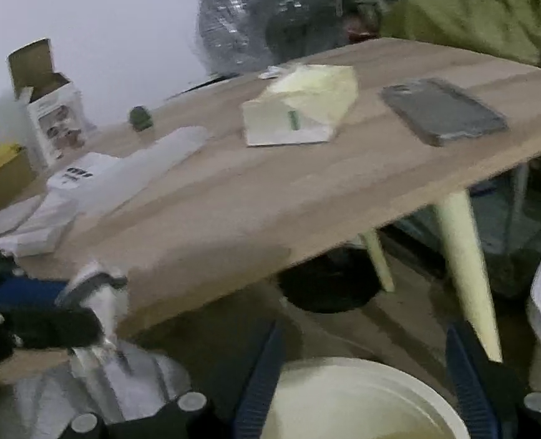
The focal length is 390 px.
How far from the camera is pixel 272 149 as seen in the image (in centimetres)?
37.2

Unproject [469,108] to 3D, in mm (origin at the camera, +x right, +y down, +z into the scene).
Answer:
(183, -108, 314)

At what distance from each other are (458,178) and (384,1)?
0.771m

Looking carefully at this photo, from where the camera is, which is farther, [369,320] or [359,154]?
[369,320]

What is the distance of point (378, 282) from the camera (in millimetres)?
1121

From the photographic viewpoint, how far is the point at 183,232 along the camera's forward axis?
291 millimetres

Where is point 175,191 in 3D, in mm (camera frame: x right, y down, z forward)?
(-93, -27, 359)

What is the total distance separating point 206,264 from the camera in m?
0.249

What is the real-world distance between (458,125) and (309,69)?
15.8 cm

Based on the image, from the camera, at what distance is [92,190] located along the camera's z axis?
38.1cm

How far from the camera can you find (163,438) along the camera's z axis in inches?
2.73

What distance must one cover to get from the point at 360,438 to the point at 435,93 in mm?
375

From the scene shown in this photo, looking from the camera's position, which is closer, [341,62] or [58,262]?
[58,262]

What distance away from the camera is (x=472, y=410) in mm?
76

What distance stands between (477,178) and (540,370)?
57.5cm

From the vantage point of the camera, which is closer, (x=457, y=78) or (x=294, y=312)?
(x=457, y=78)

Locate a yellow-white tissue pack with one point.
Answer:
[298,106]

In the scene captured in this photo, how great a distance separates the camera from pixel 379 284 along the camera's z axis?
1.120 meters

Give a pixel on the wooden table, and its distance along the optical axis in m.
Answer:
(295, 196), 0.284 m

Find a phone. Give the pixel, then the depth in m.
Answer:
[442, 112], 0.318 m
